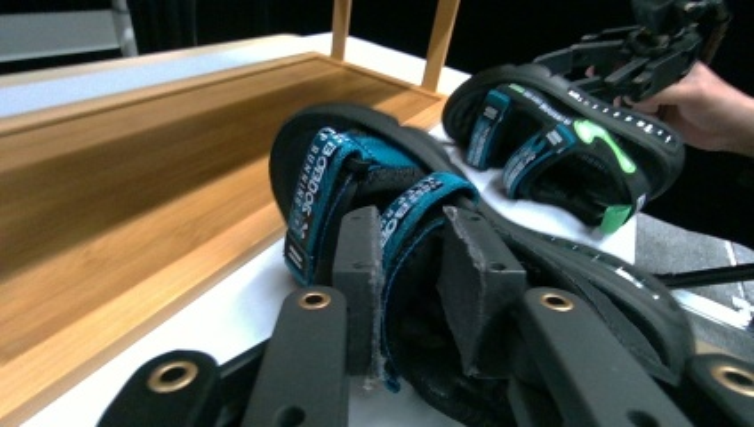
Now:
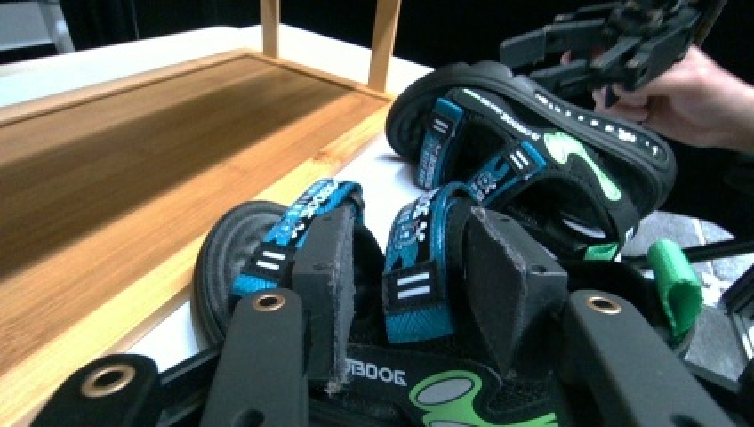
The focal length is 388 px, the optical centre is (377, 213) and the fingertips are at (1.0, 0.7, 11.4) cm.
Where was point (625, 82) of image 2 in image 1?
[632, 95]
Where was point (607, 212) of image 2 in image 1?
[623, 182]
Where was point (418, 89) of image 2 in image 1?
[472, 85]
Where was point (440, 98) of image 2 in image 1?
[490, 91]
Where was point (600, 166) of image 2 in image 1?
[619, 147]
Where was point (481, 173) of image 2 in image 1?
[522, 148]
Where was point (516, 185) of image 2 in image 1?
[550, 158]
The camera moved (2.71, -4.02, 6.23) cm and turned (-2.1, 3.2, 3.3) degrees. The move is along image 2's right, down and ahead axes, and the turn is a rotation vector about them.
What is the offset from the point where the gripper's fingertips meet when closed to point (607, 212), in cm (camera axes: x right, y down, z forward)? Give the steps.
Match in image 1: (623, 182)
Lens distortion: small
Corrected for the turn = (623, 182) rotated by (2.1, -3.2, -3.3) degrees = (592, 156)
Disparity in y = 156 - 212 = -56 px
Pixels from centre = 156 - 213 = -57 px
Depth = (focal length · move down - pixels from centre · move ahead) / disparity = (388 · (-4.02) - (-57) · 6.23) / (-56) = (-1559.76 - (-355.11)) / (-56) = -1204.65 / (-56) = 21.5 cm
Right of the camera = (x - centre x) · depth / focal length = (607 - 377) · 21.5 / 388 = 12.7 cm
Down from the camera = (y - centre y) · depth / focal length = (212 - 213) · 21.5 / 388 = -0.1 cm
From the fingertips = (right, down, depth) - fingertips = (12.7, -0.1, 21.5) - (1.0, 0.7, 11.4) = (11.7, -0.8, 10.1) cm
Between the fingers? no
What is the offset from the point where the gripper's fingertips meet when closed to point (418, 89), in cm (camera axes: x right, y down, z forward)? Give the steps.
Match in image 1: (472, 85)
Lens distortion: small
Corrected for the turn = (472, 85) rotated by (2.1, -3.2, -3.3) degrees = (443, 66)
Disparity in x = 443 - 418 = 25 px
Pixels from centre = 443 - 377 = 66 px
Depth = (focal length · move right - pixels from centre · move ahead) / disparity = (388 · 2.71 - 66 · 6.23) / 25 = (1051.48 - 411.18) / 25 = 640.3 / 25 = 25.6 cm
Right of the camera = (x - centre x) · depth / focal length = (418 - 377) · 25.6 / 388 = 2.7 cm
Down from the camera = (y - centre y) · depth / focal length = (89 - 213) · 25.6 / 388 = -8.2 cm
From the fingertips = (right, down, depth) - fingertips = (2.7, -8.2, 25.6) - (1.0, 0.7, 11.4) = (1.7, -8.9, 14.2) cm
Between the fingers? no
